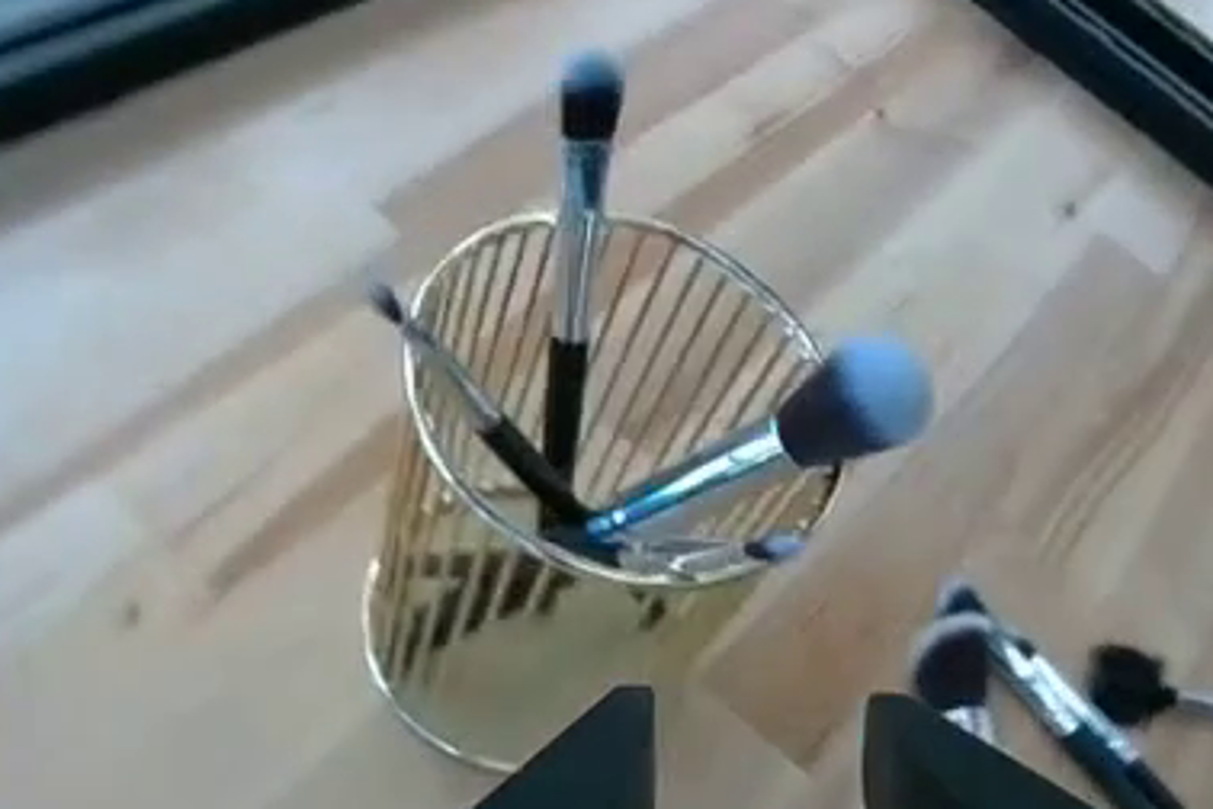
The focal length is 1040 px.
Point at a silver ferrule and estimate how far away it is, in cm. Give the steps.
Position in the image: (746, 460)
Edges: (597, 538), (781, 446)
Apparent size = sqrt((781 - 597)^2 + (538 - 446)^2) = 206 px
Real size: about 3.6 cm
Depth = focal length * real size / apparent size = 1040 * 3.6 / 206 = 18.2 cm
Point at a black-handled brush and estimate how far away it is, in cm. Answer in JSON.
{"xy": [582, 94], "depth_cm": 18.3}
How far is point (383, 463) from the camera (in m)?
0.272
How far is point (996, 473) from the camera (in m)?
0.341
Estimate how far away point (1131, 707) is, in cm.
31.1
